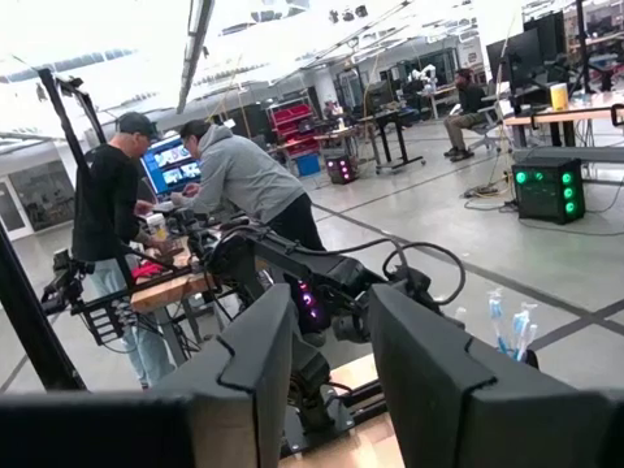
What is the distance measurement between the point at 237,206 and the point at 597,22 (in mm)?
3358

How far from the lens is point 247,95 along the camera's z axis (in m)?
5.64

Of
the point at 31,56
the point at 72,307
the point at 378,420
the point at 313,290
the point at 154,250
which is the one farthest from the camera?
the point at 31,56

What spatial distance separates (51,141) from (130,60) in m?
1.40

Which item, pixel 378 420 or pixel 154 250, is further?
pixel 154 250

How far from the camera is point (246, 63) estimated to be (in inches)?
215.05

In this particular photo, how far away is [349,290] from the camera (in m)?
0.59

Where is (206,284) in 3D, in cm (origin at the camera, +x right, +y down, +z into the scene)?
(-48.5, 22.8, 191.4)

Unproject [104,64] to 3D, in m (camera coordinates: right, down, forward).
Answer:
(-2.445, -1.998, 4.841)

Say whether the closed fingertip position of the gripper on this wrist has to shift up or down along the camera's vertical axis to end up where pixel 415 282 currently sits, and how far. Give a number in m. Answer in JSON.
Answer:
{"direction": "down", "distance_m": 0.056}

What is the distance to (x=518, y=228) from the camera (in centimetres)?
352.9

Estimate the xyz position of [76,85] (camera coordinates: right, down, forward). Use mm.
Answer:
(-1221, -770, 2119)

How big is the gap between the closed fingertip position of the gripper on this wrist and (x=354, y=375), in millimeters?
877

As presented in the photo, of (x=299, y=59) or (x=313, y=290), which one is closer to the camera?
(x=313, y=290)

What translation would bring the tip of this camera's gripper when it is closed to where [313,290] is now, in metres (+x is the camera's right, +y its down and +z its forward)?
(-0.004, 0.065, 0.515)

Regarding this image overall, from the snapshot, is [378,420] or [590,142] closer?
[378,420]

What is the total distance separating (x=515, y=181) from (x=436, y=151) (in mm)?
3003

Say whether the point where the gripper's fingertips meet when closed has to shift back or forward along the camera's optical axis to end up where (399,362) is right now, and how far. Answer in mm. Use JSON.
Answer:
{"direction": "back", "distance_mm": 24}

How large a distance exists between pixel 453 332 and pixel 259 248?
0.62m

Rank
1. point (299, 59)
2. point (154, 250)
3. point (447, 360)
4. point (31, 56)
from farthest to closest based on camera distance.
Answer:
point (299, 59)
point (31, 56)
point (154, 250)
point (447, 360)

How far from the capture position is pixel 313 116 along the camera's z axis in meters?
5.95

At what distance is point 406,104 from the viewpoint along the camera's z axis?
5840 millimetres

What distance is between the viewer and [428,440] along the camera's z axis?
7.5 cm

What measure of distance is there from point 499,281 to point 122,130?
8.044ft

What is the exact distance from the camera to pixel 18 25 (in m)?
3.96

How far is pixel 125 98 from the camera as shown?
501.3 cm

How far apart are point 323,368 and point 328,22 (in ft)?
18.69
